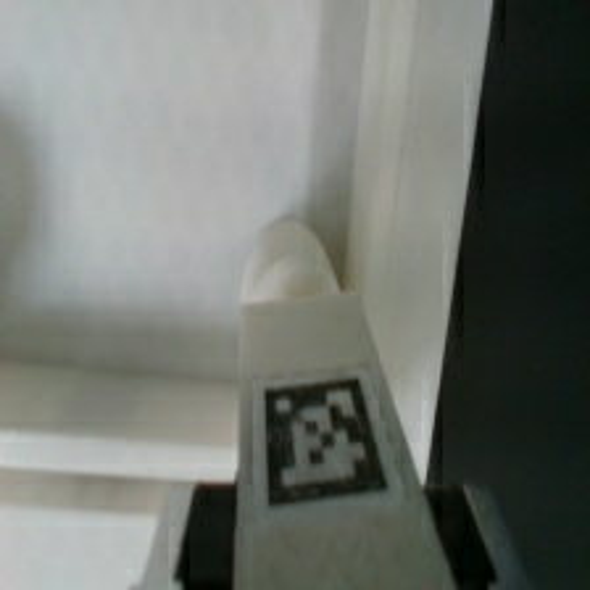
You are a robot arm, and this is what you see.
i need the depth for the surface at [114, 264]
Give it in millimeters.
137 millimeters.
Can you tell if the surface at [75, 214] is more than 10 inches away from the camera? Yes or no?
No.
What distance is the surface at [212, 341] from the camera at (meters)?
0.146 meters.
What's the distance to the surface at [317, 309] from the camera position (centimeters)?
9.6 centimeters.
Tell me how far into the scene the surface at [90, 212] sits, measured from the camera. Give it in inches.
5.2 inches.
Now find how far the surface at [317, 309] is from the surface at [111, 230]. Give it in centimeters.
7.7 centimeters.
